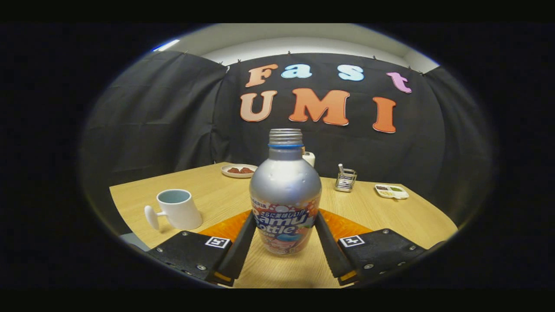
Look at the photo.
The spot at pixel (172, 119) sits deeper in the scene than the silver bottle near (285, 186), by 53.6 cm.
The wooden table near (216, 190) sits deeper in the scene than the orange coaster near (347, 226), by 33.0 cm.
The divided white dish near (391, 190) sits deeper in the scene than the white cup near (178, 209), by 31.2 cm.
The spot at pixel (217, 102) sits deeper in the scene than the spot at pixel (358, 213), by 53.8 cm.
The spot at pixel (262, 71) sits deeper in the scene than the spot at pixel (185, 180), by 29.7 cm.
The depth at the spot at pixel (389, 209) is 34.0 cm.
The distance from the camera to the spot at pixel (254, 132) comes out to 88.1 cm.
